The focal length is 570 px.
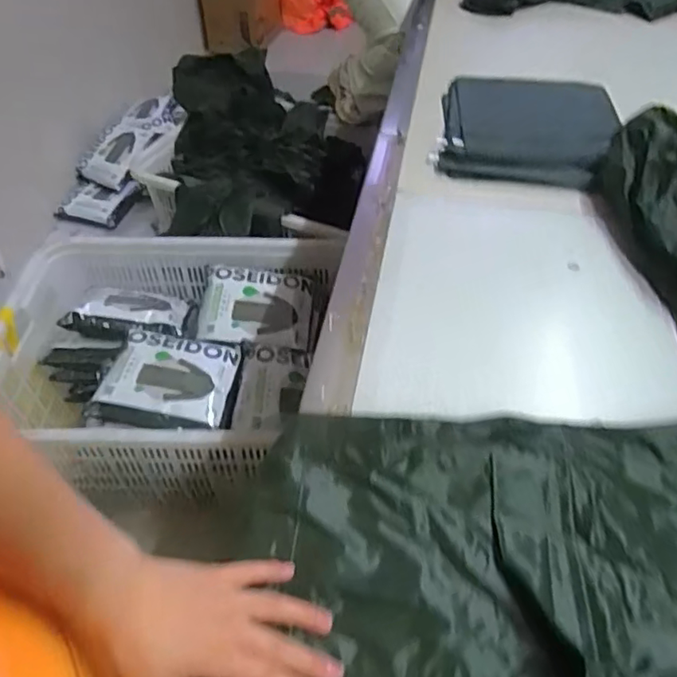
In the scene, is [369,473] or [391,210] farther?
[391,210]

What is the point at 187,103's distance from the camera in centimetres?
170.4

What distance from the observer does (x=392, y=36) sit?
1569 mm

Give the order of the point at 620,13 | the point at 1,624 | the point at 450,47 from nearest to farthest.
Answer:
the point at 1,624 < the point at 450,47 < the point at 620,13

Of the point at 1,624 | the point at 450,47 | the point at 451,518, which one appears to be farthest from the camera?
the point at 450,47

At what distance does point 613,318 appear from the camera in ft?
2.237

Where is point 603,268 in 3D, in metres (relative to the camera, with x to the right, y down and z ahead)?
(0.334, -0.089, 0.722)

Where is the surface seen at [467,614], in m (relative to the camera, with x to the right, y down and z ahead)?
(0.095, 0.204, 0.424)

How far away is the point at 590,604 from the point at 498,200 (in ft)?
1.837

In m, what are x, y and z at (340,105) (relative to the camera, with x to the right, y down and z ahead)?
(0.007, -0.768, 1.886)

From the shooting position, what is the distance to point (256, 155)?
1.603m

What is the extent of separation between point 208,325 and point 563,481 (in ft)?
3.214

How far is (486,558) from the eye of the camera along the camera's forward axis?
45.5cm

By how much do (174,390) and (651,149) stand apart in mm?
916

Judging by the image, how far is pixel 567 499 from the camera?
0.484m

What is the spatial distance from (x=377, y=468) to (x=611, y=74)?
1.061 m

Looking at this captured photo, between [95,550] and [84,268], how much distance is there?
1185mm

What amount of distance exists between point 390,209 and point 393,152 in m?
0.161

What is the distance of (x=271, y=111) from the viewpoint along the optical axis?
179.8 cm

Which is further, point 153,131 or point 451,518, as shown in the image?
point 153,131

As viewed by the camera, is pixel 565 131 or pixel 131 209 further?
pixel 131 209

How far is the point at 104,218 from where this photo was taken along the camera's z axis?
6.693ft

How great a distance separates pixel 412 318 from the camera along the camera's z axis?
0.670m
